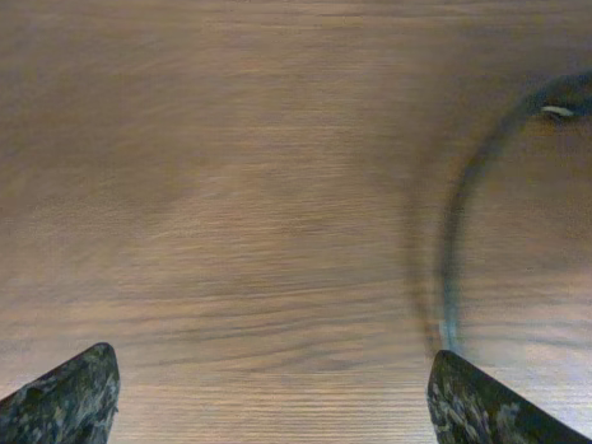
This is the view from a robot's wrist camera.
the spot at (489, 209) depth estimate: 0.211 metres.
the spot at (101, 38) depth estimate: 0.213 metres.
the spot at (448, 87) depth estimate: 0.218 metres.
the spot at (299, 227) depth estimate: 0.206 metres.
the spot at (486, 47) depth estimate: 0.222 metres.
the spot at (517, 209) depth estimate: 0.212 metres.
